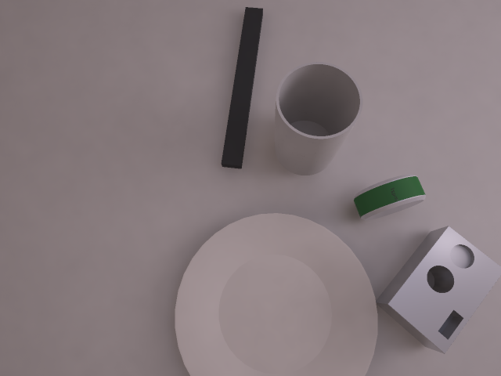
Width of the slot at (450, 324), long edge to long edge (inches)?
0.5
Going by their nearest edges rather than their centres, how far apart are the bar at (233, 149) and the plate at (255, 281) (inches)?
3.1
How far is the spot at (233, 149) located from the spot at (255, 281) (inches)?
7.6
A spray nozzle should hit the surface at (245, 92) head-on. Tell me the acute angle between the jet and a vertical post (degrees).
0
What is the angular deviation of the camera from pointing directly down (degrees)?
16
